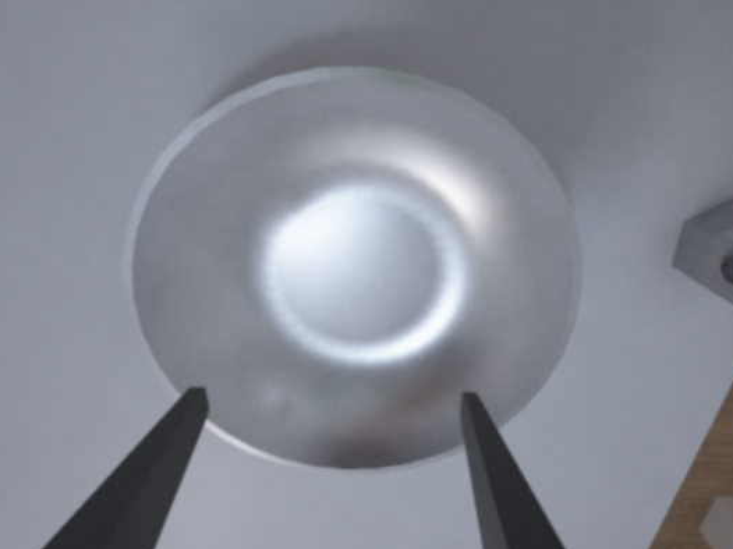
Question: checking depth order, the bowl at 351,268 or the spot at 363,138 nearer the camera?
Answer: The spot at 363,138.

Question: Which one is deeper in the image, the spot at 711,502 or the spot at 533,296?
Answer: The spot at 711,502.

Question: How far is the spot at 38,349 away from the bowl at 351,268? Round it.
Answer: 14 cm.

